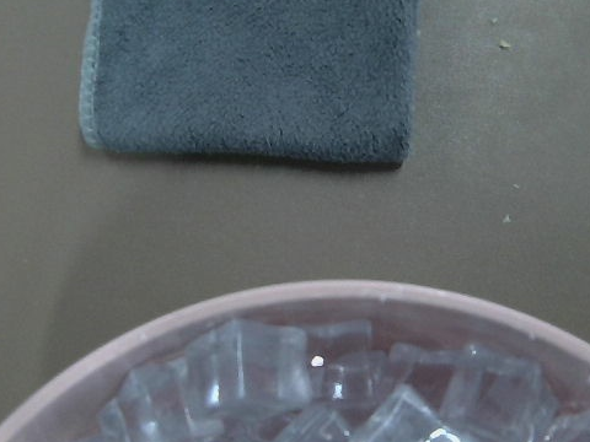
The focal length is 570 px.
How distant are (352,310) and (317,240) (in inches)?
2.62

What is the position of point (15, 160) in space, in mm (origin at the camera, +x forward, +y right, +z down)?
(225, -110, -24)

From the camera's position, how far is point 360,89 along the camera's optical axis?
210 millimetres

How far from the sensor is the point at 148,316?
218 mm

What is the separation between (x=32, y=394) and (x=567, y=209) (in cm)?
21.6

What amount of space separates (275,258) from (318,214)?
2.4cm

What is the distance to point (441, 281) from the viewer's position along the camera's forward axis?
0.706 ft

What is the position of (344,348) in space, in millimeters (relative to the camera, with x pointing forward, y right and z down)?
(155, 14, 35)

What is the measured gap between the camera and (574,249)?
0.21 m

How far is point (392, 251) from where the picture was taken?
0.22 meters

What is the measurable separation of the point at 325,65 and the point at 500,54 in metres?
0.07

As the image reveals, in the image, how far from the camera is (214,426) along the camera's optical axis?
14.6cm

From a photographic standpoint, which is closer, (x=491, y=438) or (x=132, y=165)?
(x=491, y=438)

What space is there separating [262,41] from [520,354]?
0.14 metres

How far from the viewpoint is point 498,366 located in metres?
0.15

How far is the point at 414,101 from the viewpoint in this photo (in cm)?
22.2

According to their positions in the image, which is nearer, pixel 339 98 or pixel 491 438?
pixel 491 438

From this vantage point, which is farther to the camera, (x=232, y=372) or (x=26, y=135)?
(x=26, y=135)

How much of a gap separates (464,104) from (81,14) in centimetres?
15.6

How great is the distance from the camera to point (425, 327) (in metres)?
0.16

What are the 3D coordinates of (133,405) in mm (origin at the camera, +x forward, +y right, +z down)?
(142, -40, 46)
